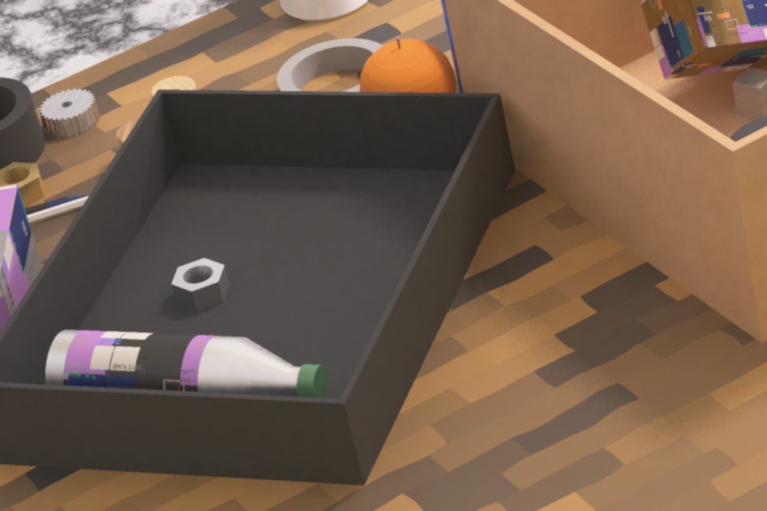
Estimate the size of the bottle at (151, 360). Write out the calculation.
True size: about 21.3 cm
Endpoints: (48, 356), (325, 369)
Apparent size = sqrt((325 - 48)^2 + (369 - 356)^2) = 277 px
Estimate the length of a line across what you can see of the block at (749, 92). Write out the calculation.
True size: about 3.9 cm
Endpoints: (749, 68), (749, 116)
Apparent size = 116 - 68 = 48 px
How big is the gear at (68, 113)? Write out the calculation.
True size: about 4.8 cm
Endpoints: (42, 121), (96, 106)
Apparent size = sqrt((96 - 42)^2 + (121 - 106)^2) = 56 px
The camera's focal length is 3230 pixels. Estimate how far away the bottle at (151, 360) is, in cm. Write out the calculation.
Distance from the camera = focal length * true size / apparent size = 3230 * 21.3 / 277 = 248.4 cm
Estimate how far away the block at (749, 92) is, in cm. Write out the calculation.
Distance from the camera = focal length * true size / apparent size = 3230 * 3.9 / 48 = 262.4 cm
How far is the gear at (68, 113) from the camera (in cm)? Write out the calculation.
Distance from the camera = focal length * true size / apparent size = 3230 * 4.8 / 56 = 276.9 cm
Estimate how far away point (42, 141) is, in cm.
278.5
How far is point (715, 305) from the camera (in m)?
2.411
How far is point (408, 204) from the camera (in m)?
2.605
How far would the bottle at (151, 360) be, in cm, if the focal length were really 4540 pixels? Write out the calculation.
Distance from the camera = focal length * true size / apparent size = 4540 * 21.3 / 277 = 349.1 cm
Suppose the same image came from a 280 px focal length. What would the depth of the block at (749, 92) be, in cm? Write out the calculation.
Distance from the camera = focal length * true size / apparent size = 280 * 3.9 / 48 = 22.8 cm
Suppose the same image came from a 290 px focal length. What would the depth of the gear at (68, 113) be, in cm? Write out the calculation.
Distance from the camera = focal length * true size / apparent size = 290 * 4.8 / 56 = 24.9 cm
